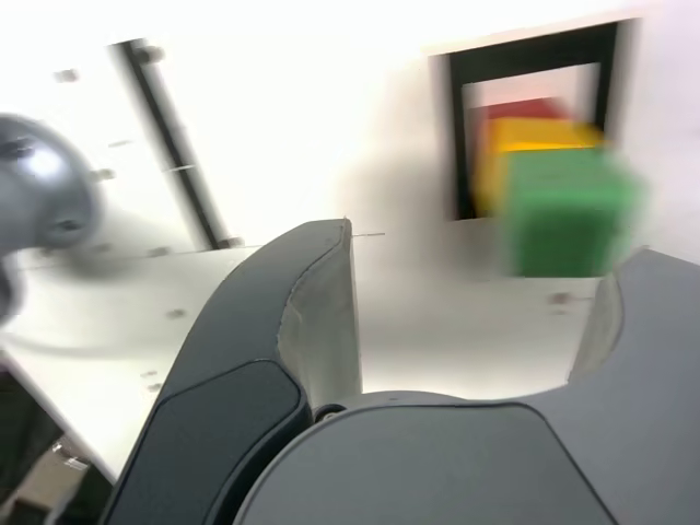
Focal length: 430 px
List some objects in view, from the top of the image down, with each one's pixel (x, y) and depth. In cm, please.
1. black square frame: [594, 44]; 22.5 cm
2. black strip: [149, 89]; 26.9 cm

